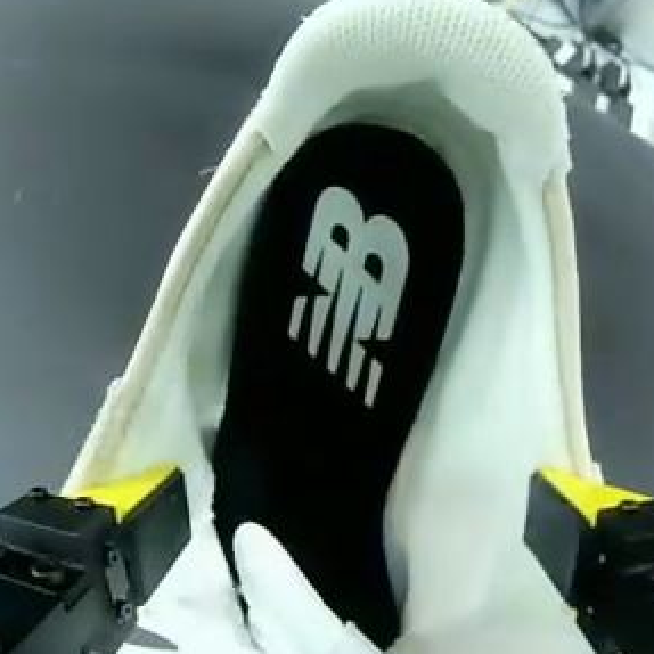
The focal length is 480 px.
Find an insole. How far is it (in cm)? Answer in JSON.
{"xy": [352, 267], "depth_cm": 13.6}
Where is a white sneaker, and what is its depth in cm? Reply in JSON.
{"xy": [352, 368], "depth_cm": 14.2}
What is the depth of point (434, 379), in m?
0.141
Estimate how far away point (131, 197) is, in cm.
17.0
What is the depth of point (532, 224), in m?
0.094
